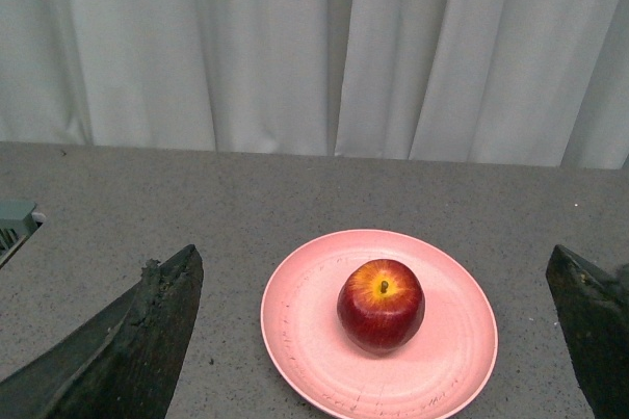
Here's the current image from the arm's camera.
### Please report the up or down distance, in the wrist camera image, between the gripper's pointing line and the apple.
down 7.8 inches

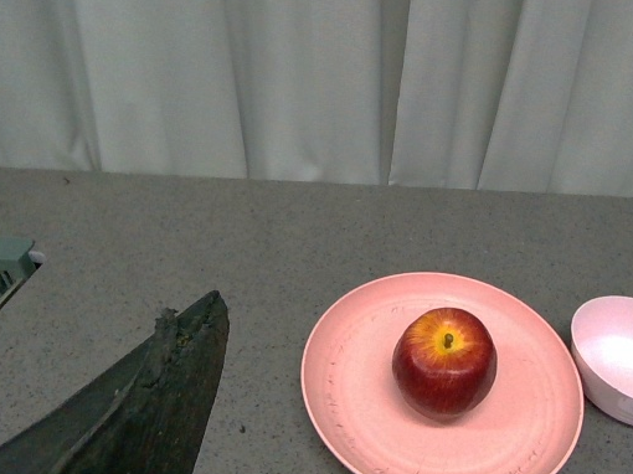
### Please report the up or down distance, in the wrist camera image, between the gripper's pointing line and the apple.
down 7.8 inches

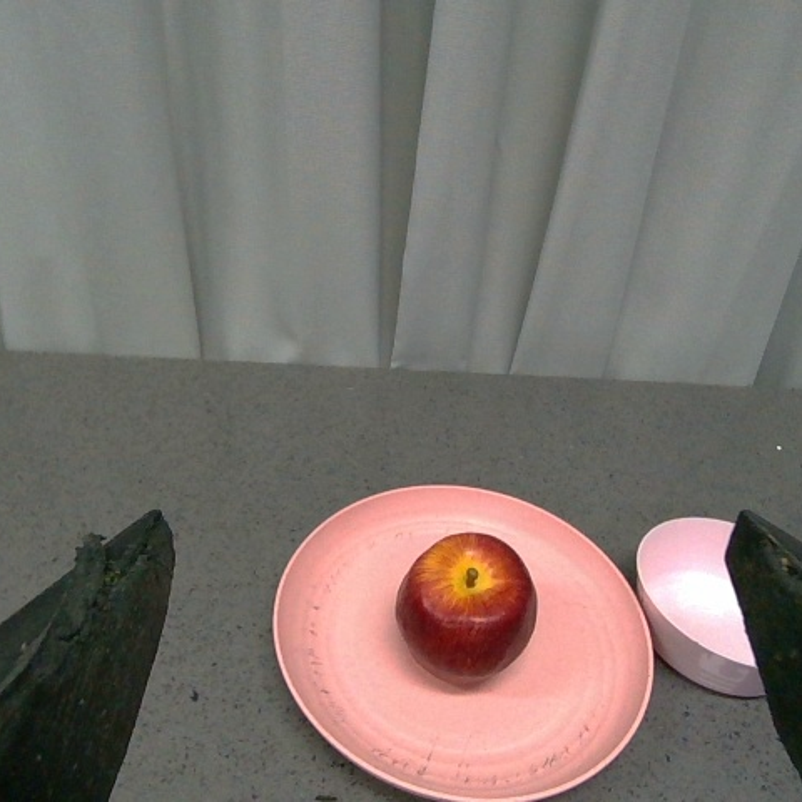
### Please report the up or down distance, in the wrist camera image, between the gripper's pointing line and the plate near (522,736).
down 10.7 inches

